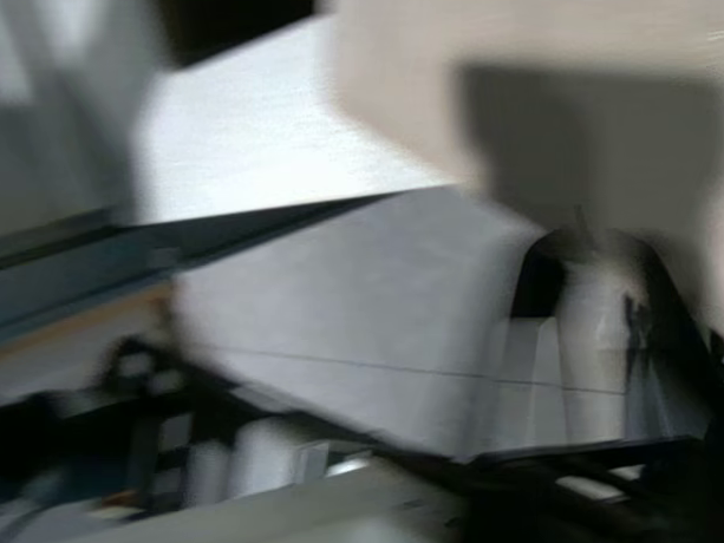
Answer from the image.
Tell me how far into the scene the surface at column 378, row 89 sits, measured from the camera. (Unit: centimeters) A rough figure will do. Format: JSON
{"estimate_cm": 39}
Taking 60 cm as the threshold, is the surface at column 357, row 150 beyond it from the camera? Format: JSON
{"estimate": false}
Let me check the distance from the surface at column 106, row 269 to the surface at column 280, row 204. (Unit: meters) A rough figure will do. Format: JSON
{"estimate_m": 0.28}
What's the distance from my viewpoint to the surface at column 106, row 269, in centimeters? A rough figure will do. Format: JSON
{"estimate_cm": 74}
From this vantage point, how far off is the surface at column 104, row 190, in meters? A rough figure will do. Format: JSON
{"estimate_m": 0.72}
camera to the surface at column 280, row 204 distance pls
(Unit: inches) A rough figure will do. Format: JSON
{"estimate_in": 20}
